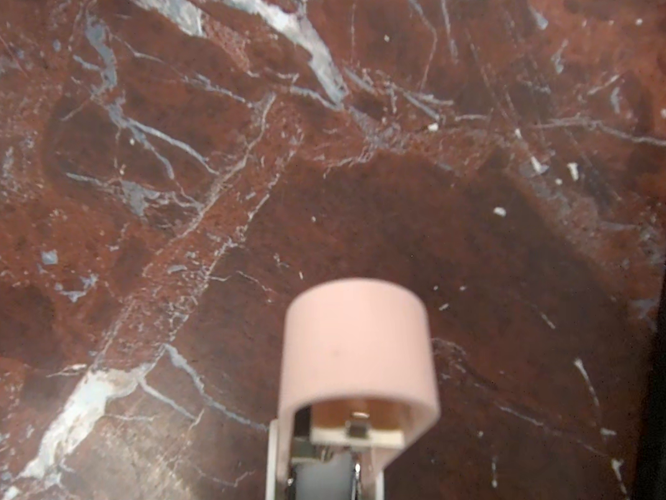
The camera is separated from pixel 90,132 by 12.2 cm.
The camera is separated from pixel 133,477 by 11.0 cm.
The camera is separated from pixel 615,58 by 14.3 cm.
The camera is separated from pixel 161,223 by 12.1 cm.
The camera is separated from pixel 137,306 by 11.7 cm.
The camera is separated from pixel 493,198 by 13.2 cm.
